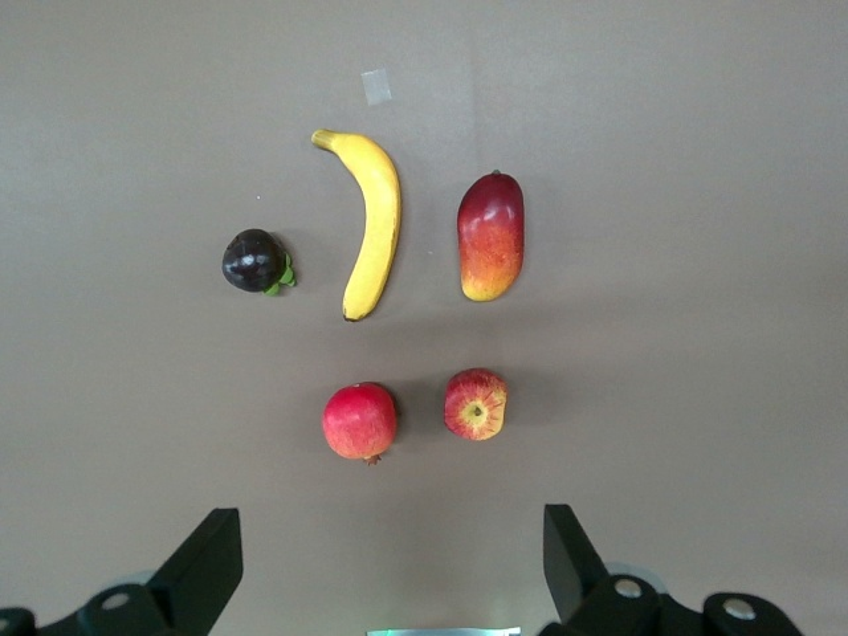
Given the gripper's current pointing direction, how far ahead of the fingertips is the apple at pixel (475, 396)?
340 millimeters
Given the gripper's current pointing direction, how far ahead of the fingertips is the elongated red-yellow fruit at pixel (490, 219)?
312 millimeters
Given the gripper's current pointing direction, how far ahead of the fingertips is the red fruit at pixel (361, 418)?
348 millimeters
Given the gripper's current pointing direction, how far ahead of the fingertips is the banana at pixel (363, 158)?
339 millimeters
Where does the elongated red-yellow fruit at pixel (490, 219) sit laterally compared with the fingertips?
Right: 66 millimeters
